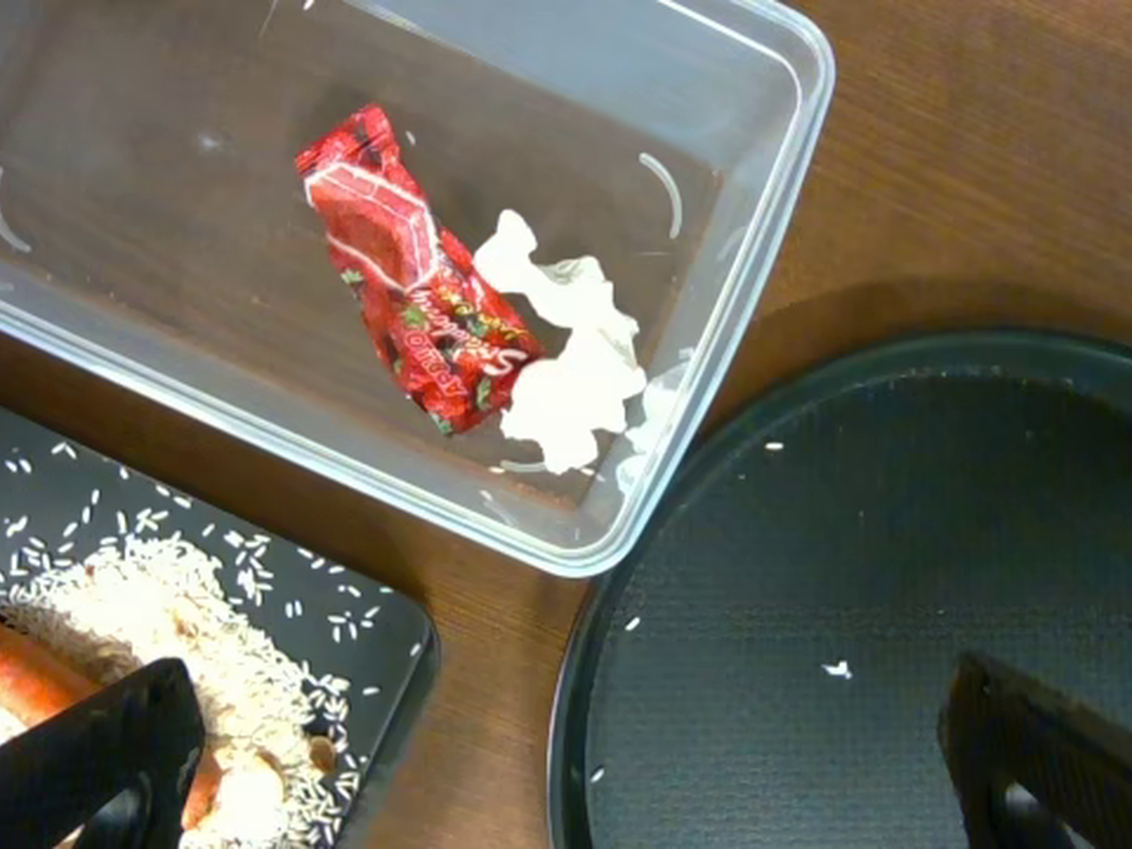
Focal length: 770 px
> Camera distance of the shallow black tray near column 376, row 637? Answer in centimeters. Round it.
Roughly 31 cm.
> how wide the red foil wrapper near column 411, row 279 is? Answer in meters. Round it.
Roughly 0.05 m.
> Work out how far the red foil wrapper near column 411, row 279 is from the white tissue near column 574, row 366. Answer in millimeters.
Roughly 79 mm.
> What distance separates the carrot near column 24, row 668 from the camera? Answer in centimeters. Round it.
Roughly 29 cm.
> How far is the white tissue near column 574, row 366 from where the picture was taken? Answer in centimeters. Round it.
Roughly 29 cm.
